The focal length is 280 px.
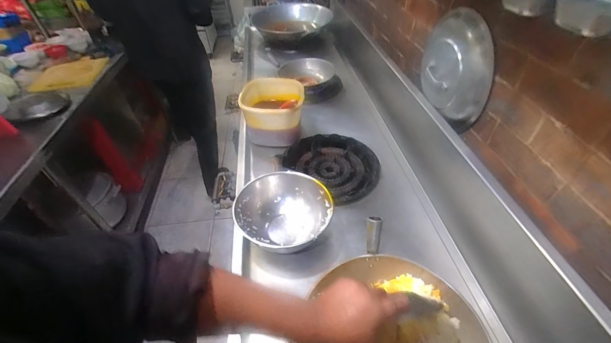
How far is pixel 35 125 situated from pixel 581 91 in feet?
5.30

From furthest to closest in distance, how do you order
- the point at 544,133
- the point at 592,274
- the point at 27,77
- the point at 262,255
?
1. the point at 27,77
2. the point at 262,255
3. the point at 544,133
4. the point at 592,274

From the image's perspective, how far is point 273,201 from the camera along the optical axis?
0.84 metres

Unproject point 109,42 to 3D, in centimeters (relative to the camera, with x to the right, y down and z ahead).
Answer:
(-105.8, -69.6, 153.1)

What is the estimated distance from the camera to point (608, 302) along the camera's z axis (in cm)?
48.1

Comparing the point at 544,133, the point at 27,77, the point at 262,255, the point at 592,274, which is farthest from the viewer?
the point at 27,77

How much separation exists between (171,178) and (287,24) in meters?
1.33

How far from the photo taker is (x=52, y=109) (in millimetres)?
1039

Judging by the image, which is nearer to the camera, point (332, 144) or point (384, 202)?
point (384, 202)

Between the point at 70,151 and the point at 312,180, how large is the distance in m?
1.14

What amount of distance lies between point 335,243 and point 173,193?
5.210 feet

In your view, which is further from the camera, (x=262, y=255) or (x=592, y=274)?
(x=262, y=255)

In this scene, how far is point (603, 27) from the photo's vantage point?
296mm

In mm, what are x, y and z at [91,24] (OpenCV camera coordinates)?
(-1142, -787, 1510)

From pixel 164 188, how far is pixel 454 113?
1904mm

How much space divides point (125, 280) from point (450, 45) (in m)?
0.90

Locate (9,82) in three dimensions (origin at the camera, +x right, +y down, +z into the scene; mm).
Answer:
(-1165, -351, 1113)

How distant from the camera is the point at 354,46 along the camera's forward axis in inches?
57.01

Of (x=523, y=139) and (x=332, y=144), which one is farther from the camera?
(x=332, y=144)

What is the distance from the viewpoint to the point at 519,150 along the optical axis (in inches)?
25.12

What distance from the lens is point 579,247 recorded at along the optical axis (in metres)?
0.52

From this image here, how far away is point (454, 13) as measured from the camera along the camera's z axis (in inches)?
30.41

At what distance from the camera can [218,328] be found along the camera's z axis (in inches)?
13.49
